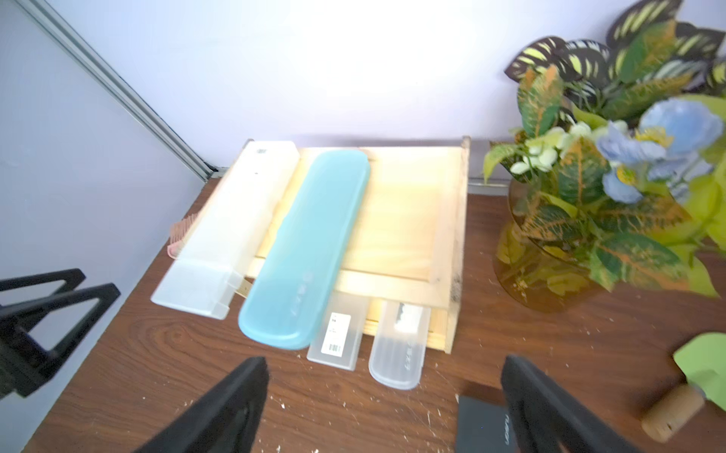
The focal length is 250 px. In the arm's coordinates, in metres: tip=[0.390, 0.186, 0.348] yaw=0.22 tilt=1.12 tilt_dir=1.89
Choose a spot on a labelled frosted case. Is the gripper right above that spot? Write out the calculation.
Labelled frosted case: at (399, 342)
Where the gripper would land: (421, 416)
Gap right in the picture: about -0.021 m
Gap up in the picture: about 0.084 m
Picture right, in the arm's axes = (cos(yaw), sin(yaw)) = (cos(0.22), sin(0.22)) = (0.976, 0.218)
Picture up, in the arm's axes = (-sin(yaw), cos(yaw)) = (-0.218, 0.976)
Move = gap right * picture right + gap up * picture up = -0.021 * (0.976, 0.218) + 0.084 * (-0.218, 0.976) = (-0.039, 0.077) m
Target = tip + move = (0.390, 0.186) + (-0.039, 0.077) = (0.351, 0.263) m
Length of the move = sqrt((-0.039)^2 + 0.077^2) = 0.086 m
Lined up (within 0.02 m)? 0.086 >= 0.02, so no
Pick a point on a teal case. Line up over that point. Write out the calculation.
Teal case: at (283, 308)
Where the gripper would land: (421, 416)
Gap right in the picture: about -0.101 m
Gap up in the picture: about 0.063 m
Picture right, in the arm's axes = (cos(yaw), sin(yaw)) = (cos(0.22), sin(0.22)) = (0.976, 0.218)
Picture up, in the arm's axes = (-sin(yaw), cos(yaw)) = (-0.218, 0.976)
Move = gap right * picture right + gap up * picture up = -0.101 * (0.976, 0.218) + 0.063 * (-0.218, 0.976) = (-0.112, 0.039) m
Target = tip + move = (0.390, 0.186) + (-0.112, 0.039) = (0.278, 0.225) m
Length of the move = sqrt((-0.112)^2 + 0.039^2) = 0.119 m
Lined up before moving (within 0.02 m)? 0.119 >= 0.02, so no
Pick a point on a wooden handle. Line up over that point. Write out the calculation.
Wooden handle: at (661, 417)
Where the gripper would land: (421, 416)
Gap right in the picture: about 0.274 m
Gap up in the picture: about -0.005 m
Picture right, in the arm's axes = (cos(yaw), sin(yaw)) = (cos(0.22), sin(0.22)) = (0.976, 0.218)
Picture up, in the arm's axes = (-sin(yaw), cos(yaw)) = (-0.218, 0.976)
Move = gap right * picture right + gap up * picture up = 0.274 * (0.976, 0.218) + (-0.005) * (-0.218, 0.976) = (0.269, 0.055) m
Target = tip + move = (0.390, 0.186) + (0.269, 0.055) = (0.659, 0.241) m
Length of the move = sqrt(0.269^2 + 0.055^2) = 0.275 m
Lined up before moving (within 0.02 m)? 0.275 >= 0.02, so no
